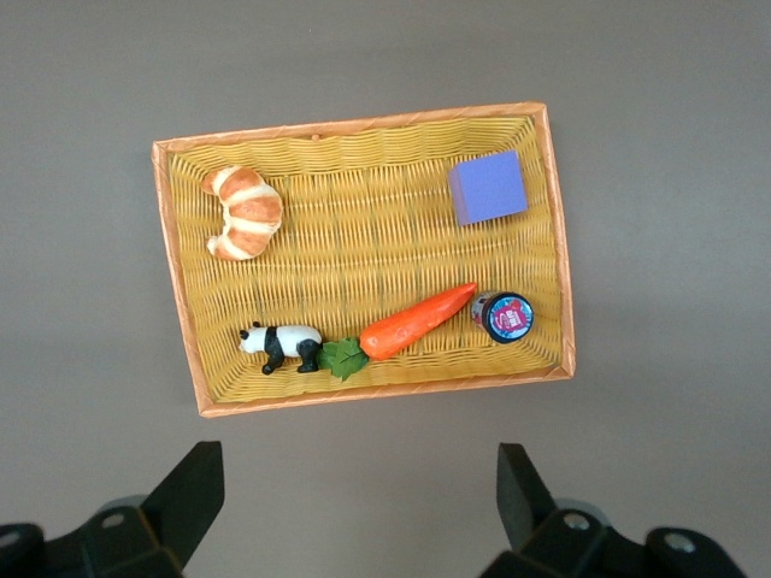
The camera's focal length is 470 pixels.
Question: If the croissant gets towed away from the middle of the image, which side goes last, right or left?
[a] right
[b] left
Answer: a

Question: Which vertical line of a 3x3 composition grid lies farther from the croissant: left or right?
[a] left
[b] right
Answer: b

